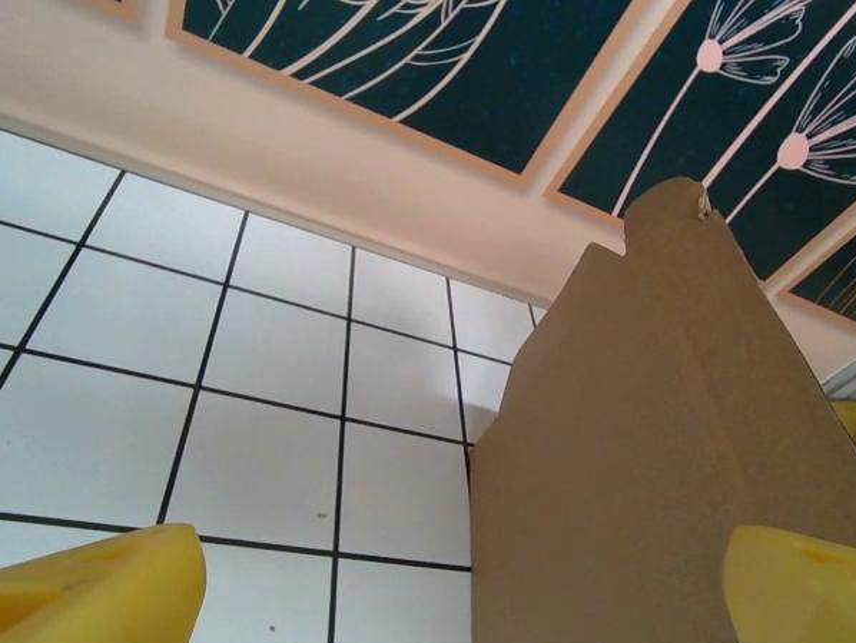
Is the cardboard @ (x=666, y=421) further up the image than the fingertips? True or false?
True.
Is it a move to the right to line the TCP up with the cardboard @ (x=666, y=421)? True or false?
true
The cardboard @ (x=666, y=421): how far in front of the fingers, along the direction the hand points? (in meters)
0.138 m in the pointing direction.
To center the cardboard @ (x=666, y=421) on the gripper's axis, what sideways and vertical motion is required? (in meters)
Move the gripper 0.090 m to the right and 0.066 m down.
